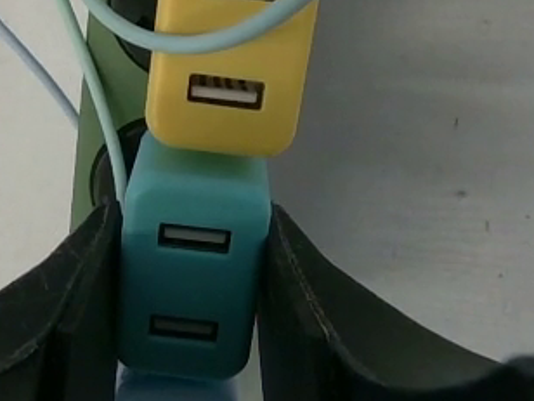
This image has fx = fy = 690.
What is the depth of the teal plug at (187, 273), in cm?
13.4
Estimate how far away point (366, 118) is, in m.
0.20
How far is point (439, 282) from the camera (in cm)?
19.8
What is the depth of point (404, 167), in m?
0.20
